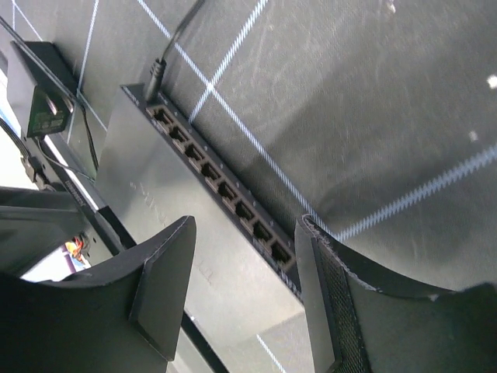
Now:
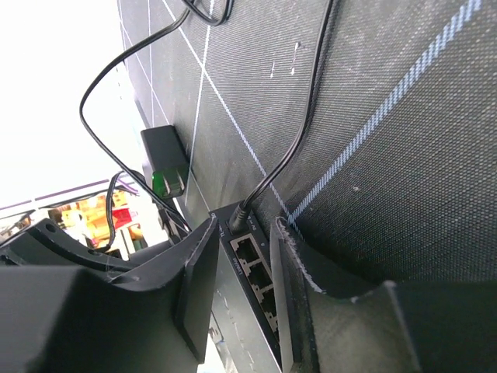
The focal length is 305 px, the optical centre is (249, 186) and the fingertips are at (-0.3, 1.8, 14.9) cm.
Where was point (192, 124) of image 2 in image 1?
[86, 31]
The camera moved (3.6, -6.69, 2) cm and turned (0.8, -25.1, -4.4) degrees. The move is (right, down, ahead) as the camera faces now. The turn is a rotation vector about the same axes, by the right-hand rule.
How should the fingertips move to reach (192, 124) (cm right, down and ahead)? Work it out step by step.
Match in image 1: (86, 31)
Lens distortion: small
Corrected for the turn = (86, 31) rotated by (-0.8, 25.1, 4.4) degrees = (244, 47)
Shift in y = 47 - 124 = -77 px
Pixels from centre = 47 - 186 = -139 px
Depth = (focal length × move down - pixels from centre × move ahead) / shift = (305 × (-6.69) - (-139) × 2) / (-77) = (-2040.45 - (-278)) / (-77) = -1762.45 / (-77) = 22.9 cm
Right of the camera = (x - centre x) × depth / focal length = (192 - 249) × 22.9 / 305 = -4.3 cm
Down from the camera = (y - centre y) × depth / focal length = (124 - 186) × 22.9 / 305 = -4.7 cm
Offset = (right, down, depth) - fingertips = (-4.3, -4.7, 22.9) - (-0.3, 1.8, 14.9) = (-4.0, -6.5, 8.0) cm
Is that point where the fingertips would close? no
